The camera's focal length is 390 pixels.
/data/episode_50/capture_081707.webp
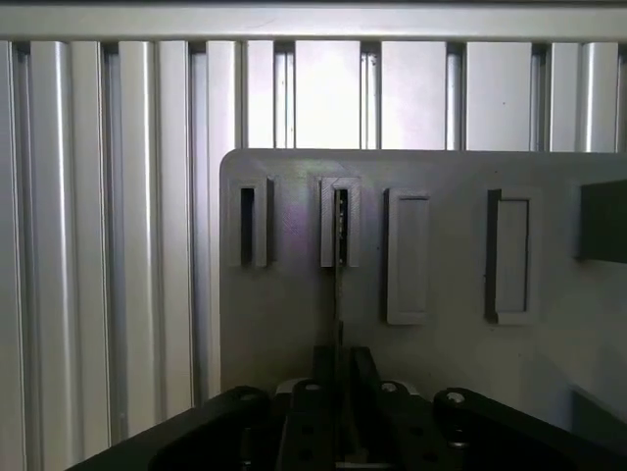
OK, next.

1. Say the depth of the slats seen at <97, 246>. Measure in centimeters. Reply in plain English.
The depth is 17.9 cm.
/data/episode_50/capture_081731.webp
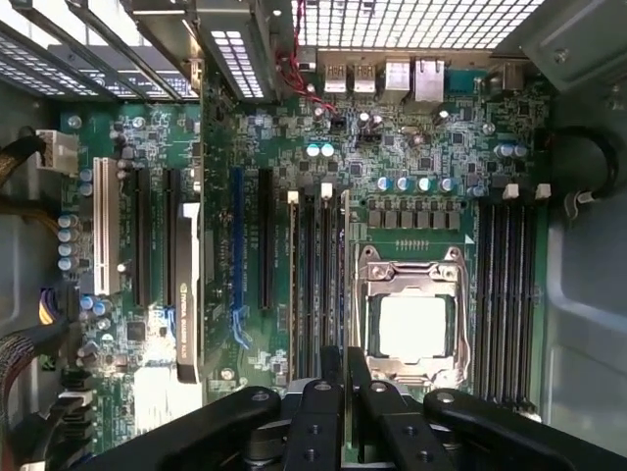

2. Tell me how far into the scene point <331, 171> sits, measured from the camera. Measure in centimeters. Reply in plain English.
It's 25.2 cm away.
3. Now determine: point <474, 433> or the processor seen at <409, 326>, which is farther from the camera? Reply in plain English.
My answer is the processor seen at <409, 326>.
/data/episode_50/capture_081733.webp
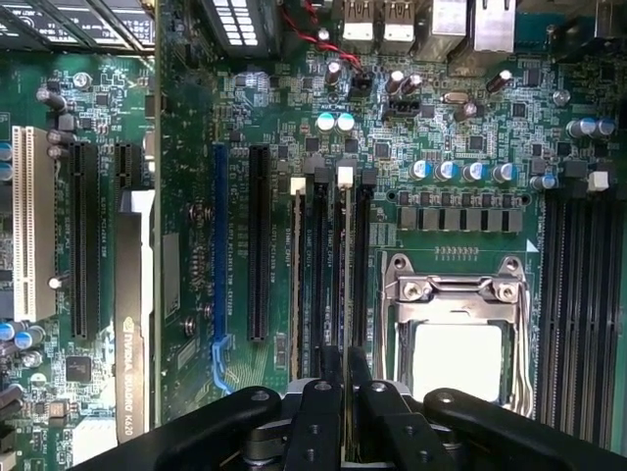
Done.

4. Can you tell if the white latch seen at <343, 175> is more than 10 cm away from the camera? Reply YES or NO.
YES
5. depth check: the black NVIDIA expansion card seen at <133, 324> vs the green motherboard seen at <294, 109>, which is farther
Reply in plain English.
The green motherboard is further.
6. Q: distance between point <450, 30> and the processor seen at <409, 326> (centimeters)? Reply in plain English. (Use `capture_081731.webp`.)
Best guess: 17.1 cm.
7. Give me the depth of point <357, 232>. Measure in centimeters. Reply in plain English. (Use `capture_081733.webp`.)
Looks like 18.3 cm.
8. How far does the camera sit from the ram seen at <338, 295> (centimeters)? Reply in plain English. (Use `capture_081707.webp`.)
It's roughly 16.6 cm from the lens.
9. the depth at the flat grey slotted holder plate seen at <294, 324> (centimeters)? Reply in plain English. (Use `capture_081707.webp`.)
Depth: 17.3 cm.
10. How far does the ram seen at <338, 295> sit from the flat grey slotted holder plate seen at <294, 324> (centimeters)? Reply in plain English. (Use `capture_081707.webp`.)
approx 2.5 cm
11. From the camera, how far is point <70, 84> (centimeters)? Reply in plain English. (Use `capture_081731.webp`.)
Its depth is about 21.7 cm.
